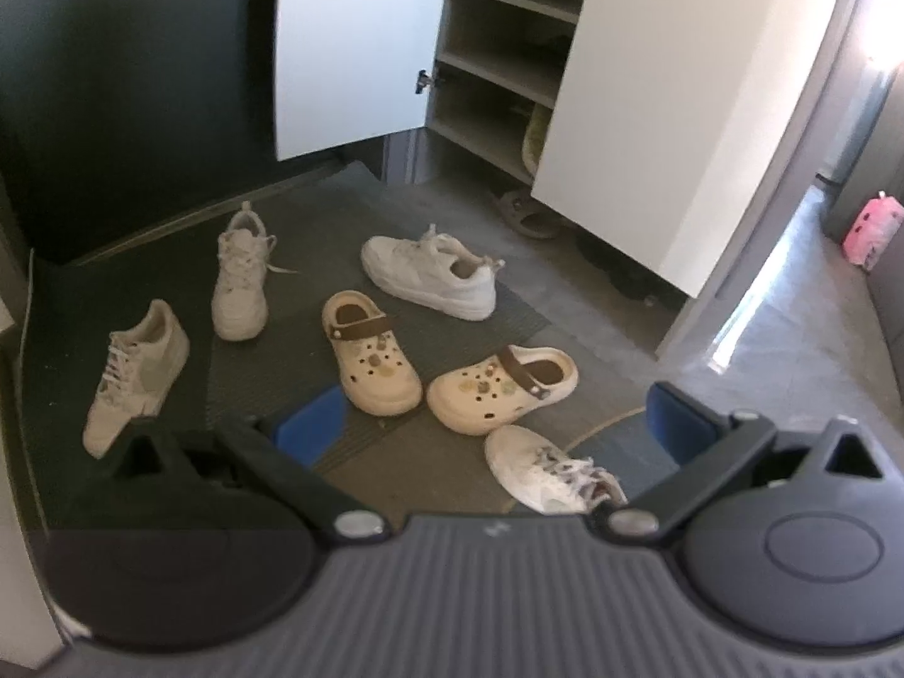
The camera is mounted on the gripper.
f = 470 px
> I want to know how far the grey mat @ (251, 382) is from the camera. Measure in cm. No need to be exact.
68
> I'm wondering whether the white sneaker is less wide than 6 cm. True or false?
false
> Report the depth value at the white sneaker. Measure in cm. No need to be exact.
85
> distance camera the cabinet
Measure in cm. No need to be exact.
113
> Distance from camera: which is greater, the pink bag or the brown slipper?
pink bag
